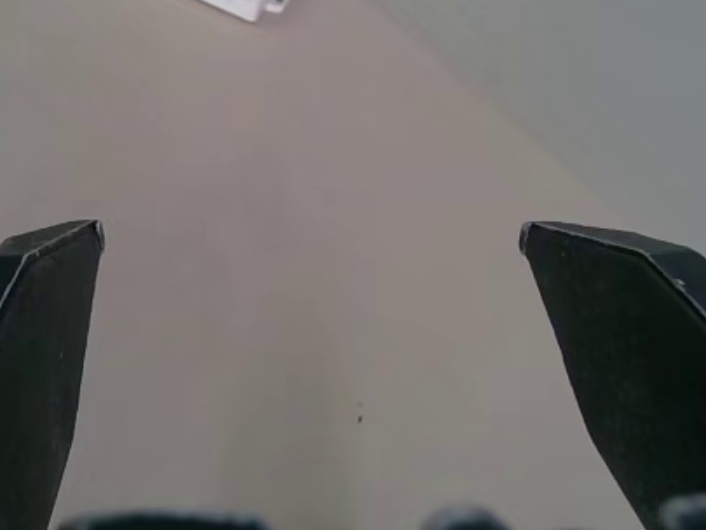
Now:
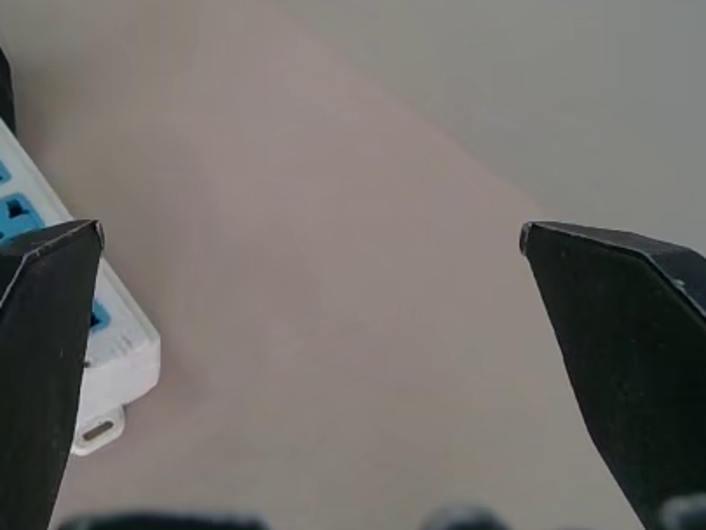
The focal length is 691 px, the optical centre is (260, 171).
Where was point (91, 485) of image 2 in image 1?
out of view
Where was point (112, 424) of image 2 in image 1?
out of view
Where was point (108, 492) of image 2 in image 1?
out of view
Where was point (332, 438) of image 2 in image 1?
[218, 299]
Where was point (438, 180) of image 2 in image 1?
[354, 56]
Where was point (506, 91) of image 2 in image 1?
out of view
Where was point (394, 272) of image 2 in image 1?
[299, 144]
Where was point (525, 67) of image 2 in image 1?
out of view
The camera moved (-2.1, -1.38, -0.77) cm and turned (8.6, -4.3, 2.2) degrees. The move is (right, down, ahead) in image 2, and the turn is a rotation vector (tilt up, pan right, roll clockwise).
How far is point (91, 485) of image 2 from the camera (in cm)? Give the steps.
In image 1: out of view, so can't triangulate
Depth ≈ 23.3 cm
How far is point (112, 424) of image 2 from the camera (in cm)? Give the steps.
In image 1: out of view, so can't triangulate
Depth ≈ 24.6 cm
